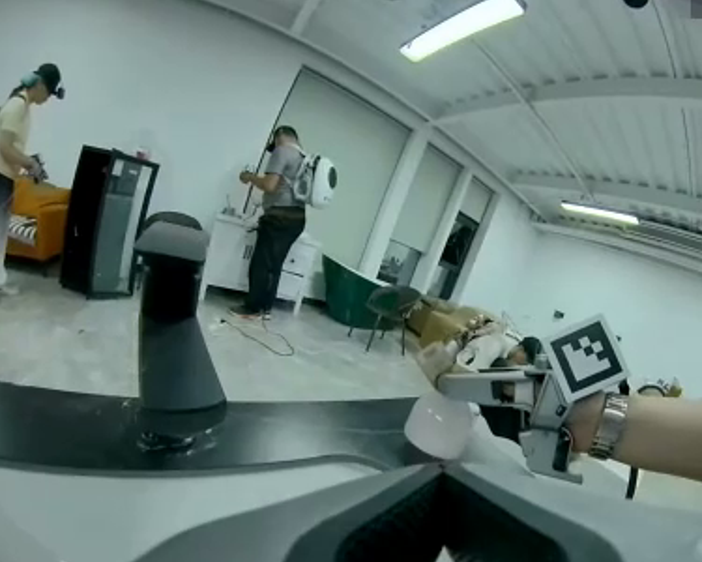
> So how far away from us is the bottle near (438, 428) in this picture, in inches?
11.0 inches.
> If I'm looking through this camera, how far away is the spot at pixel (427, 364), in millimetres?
308 millimetres.
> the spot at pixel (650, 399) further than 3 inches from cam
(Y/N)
Y.
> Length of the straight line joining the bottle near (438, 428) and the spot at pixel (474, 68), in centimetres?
310.9 centimetres.
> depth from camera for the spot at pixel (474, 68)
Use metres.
2.239 metres.
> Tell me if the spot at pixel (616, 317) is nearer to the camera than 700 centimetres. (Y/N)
Y.
